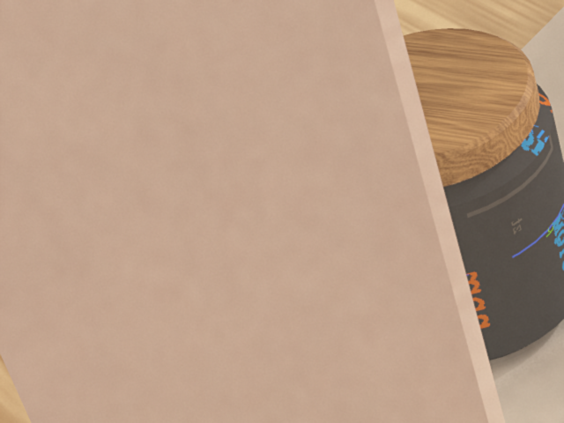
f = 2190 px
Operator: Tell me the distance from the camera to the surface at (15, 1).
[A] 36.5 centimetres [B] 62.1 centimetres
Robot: B
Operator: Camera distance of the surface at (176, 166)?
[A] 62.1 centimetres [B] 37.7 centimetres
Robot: A
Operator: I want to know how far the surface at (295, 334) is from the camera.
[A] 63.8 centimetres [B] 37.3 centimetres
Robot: A
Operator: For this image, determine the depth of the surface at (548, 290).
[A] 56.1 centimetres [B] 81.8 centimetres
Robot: B
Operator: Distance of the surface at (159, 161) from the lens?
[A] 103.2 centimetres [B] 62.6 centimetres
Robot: B
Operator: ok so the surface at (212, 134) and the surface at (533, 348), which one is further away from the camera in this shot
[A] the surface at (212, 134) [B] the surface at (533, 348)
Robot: B
